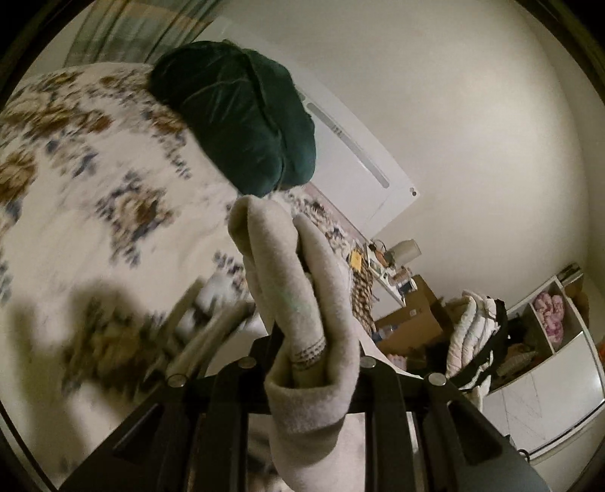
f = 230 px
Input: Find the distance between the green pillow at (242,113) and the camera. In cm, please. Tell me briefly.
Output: Maybe 66.4 cm.
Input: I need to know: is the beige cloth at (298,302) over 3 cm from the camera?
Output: yes
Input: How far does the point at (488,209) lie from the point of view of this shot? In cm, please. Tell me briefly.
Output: Estimated at 124.1 cm.
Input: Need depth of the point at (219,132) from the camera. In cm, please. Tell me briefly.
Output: 66.1 cm from the camera.
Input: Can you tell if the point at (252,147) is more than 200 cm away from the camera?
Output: no
